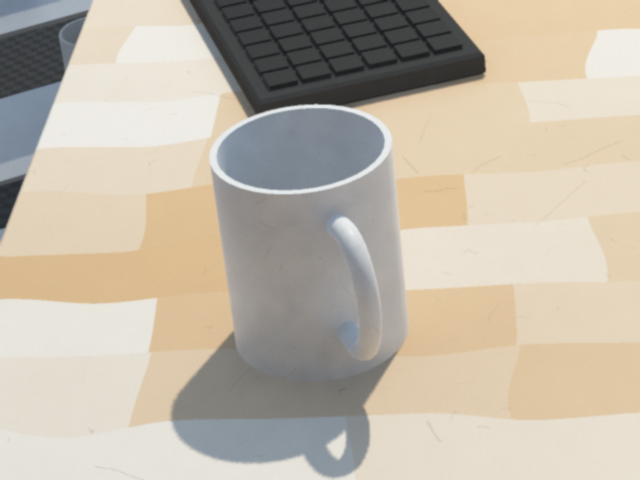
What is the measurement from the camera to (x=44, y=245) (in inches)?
41.49

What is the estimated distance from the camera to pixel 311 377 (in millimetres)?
928

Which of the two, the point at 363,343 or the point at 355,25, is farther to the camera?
the point at 355,25

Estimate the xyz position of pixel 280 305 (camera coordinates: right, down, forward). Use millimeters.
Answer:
(-17, 28, 911)

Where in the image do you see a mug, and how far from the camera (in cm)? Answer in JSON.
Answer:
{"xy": [311, 241], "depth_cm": 89.1}

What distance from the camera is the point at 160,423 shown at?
0.913m

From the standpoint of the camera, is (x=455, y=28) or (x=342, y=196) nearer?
(x=342, y=196)

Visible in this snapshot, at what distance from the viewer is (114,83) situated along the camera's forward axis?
47.35 inches

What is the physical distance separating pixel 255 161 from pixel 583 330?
166 mm

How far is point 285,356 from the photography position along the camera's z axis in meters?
0.925

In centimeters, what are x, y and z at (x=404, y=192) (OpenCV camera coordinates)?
(4.3, -2.4, 106.4)

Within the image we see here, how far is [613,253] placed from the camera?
3.265 ft

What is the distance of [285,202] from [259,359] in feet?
0.290

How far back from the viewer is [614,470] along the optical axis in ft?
2.803

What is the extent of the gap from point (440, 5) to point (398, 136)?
0.132m

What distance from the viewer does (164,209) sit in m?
1.073

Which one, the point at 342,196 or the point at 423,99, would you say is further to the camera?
the point at 423,99

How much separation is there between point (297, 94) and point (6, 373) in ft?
0.865
